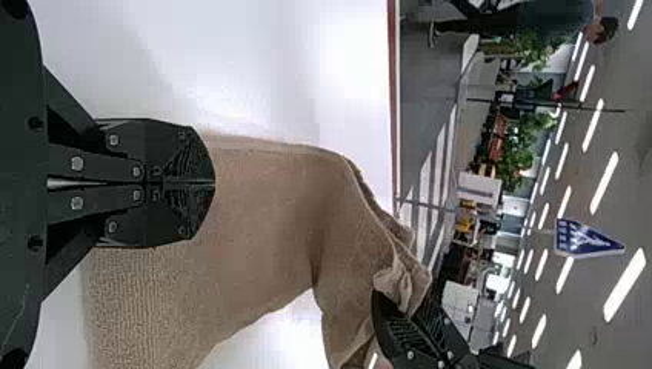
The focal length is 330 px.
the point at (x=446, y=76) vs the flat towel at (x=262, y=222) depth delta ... 474 centimeters.
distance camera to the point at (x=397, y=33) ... 288 centimeters.
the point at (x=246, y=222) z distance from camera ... 29 centimeters.
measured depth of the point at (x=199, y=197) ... 17 centimeters.
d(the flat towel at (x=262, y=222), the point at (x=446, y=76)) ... 537 centimeters.
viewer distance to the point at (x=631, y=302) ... 420 centimeters.
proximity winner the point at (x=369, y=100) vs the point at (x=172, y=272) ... The point at (x=172, y=272).
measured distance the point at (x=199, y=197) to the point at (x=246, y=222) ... 12 centimeters.
